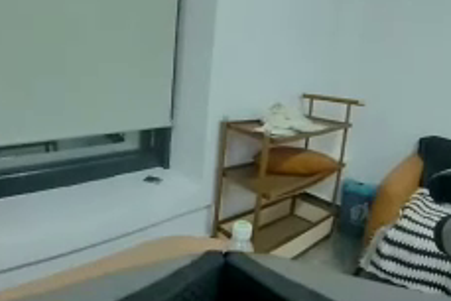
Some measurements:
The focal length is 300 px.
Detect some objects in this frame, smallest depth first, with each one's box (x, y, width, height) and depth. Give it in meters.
- white bottle: [230, 220, 24, 32], 0.490 m
- orange pillow: [362, 153, 61, 95], 1.184 m
- orange pillow: [268, 148, 71, 27], 1.380 m
- blue bin: [339, 179, 39, 57], 1.626 m
- wooden shelf rack: [213, 94, 149, 164], 1.713 m

